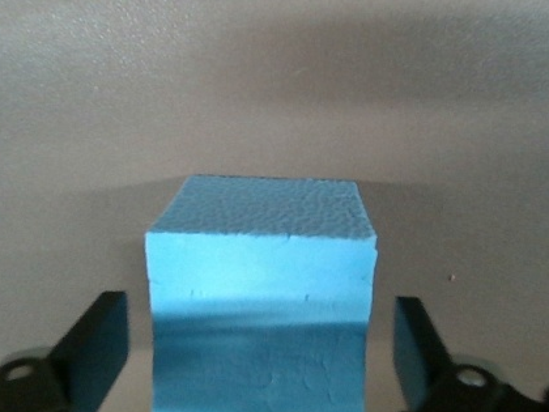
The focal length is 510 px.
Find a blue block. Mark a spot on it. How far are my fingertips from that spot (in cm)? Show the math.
Where the fingertips would meet: pixel (261, 330), depth ≈ 16.4 cm
Blue block: pixel (260, 304), depth ≈ 12.2 cm
Forward = object depth − fingertip depth = 12.2 − 16.4 = -4.2 cm
Right of the fingertips ≈ 0.3 cm
Down from the fingertips ≈ -2.2 cm
Total distance = √(forward² + right² + down²) = √((-4.2)² + 0.3² + (-2.2)²) = 4.8 cm
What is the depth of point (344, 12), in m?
0.171
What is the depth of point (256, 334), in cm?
12.4
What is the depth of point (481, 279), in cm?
18.8
